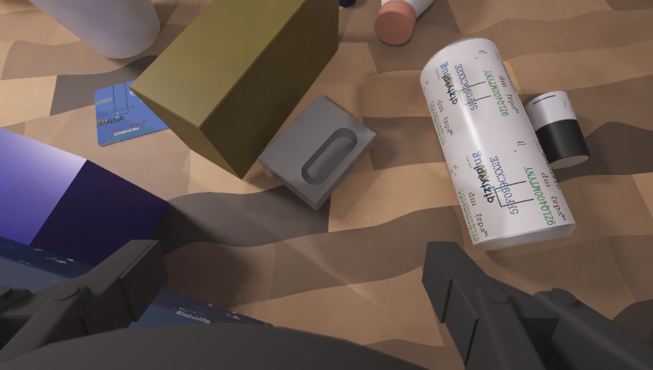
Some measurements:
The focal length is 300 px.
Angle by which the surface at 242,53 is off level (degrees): 0
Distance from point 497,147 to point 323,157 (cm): 11.1
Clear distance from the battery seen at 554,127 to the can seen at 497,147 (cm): 2.1
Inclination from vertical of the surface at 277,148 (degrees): 90
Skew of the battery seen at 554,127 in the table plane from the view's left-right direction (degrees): 87
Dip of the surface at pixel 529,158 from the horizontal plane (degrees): 7
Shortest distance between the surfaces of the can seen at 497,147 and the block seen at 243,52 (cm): 7.4
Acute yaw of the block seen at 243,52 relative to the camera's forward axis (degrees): 33
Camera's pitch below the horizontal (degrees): 71
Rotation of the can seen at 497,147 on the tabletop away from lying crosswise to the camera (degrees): 80
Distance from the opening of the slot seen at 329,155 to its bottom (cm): 1.3
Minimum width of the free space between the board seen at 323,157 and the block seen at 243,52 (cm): 0.7
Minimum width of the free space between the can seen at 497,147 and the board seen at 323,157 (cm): 4.1
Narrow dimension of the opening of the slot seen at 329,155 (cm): 1.9
